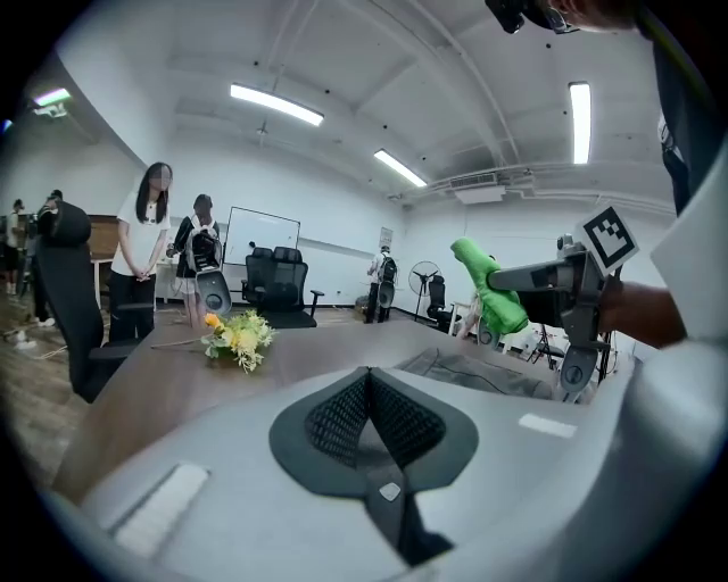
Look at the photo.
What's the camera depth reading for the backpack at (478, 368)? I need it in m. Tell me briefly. Its depth is about 0.32 m.
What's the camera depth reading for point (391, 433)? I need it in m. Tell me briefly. Its depth is about 0.08 m.
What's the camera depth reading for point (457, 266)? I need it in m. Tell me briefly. Its depth is about 3.50 m.
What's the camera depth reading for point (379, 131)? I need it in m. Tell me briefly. Its depth is about 2.21 m.
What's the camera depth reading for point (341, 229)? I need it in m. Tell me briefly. Its depth is about 3.54 m.
